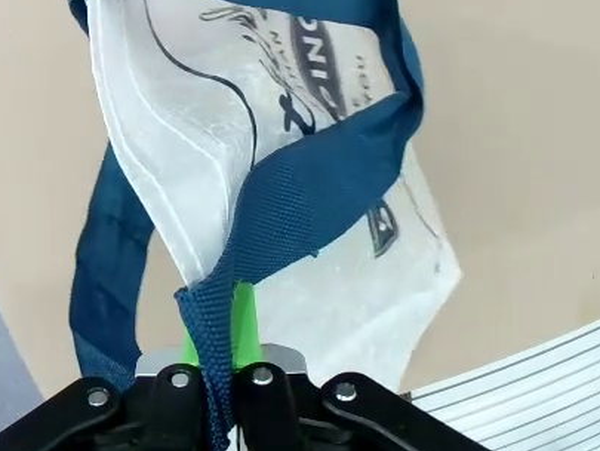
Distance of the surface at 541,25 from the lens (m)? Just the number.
0.422

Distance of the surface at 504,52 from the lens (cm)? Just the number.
43.0

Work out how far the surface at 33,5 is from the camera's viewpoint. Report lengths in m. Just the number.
0.415

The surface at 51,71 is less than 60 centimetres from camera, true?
Yep

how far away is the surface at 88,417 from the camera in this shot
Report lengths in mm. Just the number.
96

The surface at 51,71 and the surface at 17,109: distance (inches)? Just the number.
2.0

